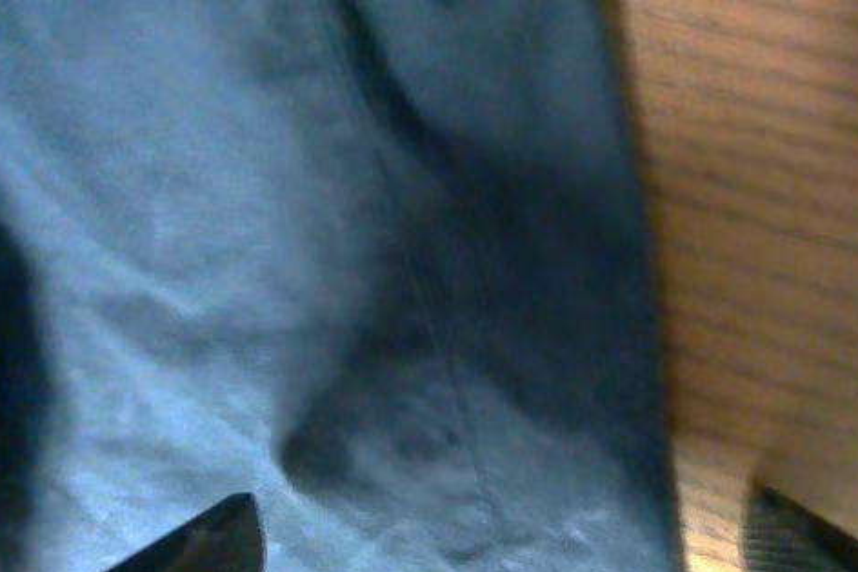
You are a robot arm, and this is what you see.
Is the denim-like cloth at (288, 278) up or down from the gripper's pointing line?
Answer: Up.
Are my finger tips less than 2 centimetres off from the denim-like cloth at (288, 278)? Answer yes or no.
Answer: No.
